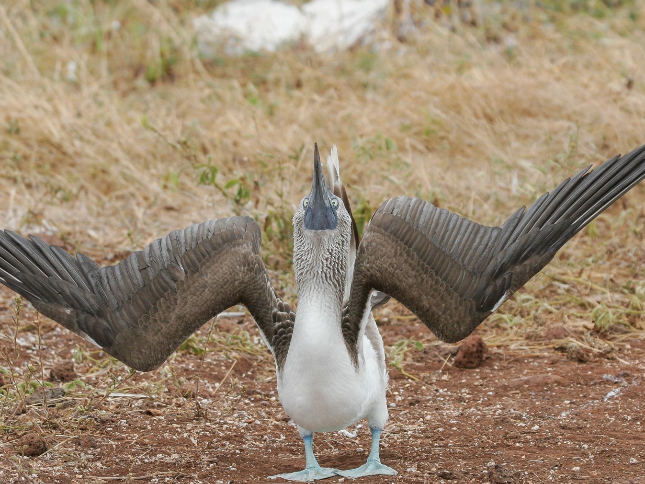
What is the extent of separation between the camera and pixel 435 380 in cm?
1087

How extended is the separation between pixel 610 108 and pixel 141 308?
7.78m

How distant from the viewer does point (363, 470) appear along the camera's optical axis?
8415 mm

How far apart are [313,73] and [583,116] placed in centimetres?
376

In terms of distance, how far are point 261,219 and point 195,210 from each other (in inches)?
60.9

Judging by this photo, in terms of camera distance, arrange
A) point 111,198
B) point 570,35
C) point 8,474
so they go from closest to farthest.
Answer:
1. point 8,474
2. point 111,198
3. point 570,35

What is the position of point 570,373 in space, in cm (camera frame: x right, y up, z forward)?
(137, -73, 1055)

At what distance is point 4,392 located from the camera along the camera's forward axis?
9.46m

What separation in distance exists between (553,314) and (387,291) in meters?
4.17

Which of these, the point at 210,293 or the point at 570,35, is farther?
the point at 570,35

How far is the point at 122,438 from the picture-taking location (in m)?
9.21

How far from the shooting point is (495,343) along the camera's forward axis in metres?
11.6

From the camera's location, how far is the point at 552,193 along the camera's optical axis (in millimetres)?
8168

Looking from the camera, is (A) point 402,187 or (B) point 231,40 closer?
(A) point 402,187

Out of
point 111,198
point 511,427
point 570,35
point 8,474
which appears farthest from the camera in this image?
point 570,35

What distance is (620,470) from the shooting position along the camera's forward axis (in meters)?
8.00

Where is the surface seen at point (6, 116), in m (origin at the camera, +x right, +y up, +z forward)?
(-2.72, 1.08, 16.41)

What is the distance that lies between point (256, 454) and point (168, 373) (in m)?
1.54

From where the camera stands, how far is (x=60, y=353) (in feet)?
37.1

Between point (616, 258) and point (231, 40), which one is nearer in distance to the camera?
point (616, 258)

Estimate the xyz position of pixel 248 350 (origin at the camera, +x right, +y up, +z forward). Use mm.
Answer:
(-443, -652, 11459)

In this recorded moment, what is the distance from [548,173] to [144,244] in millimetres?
2956

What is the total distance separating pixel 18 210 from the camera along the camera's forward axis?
49.1 ft
